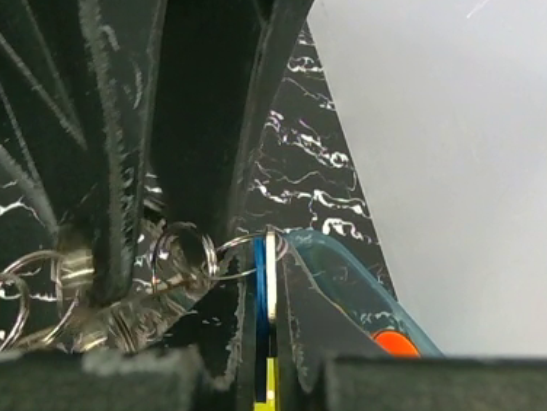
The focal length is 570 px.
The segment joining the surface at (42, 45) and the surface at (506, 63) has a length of 66.0 cm.
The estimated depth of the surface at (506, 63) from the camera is 66.6 cm.
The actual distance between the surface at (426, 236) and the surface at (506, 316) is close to 13.7 cm.
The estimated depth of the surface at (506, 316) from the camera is 66.1 cm.
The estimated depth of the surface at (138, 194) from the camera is 11.3 cm.
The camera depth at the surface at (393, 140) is 78.2 cm.
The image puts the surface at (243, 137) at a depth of 13.4 cm.
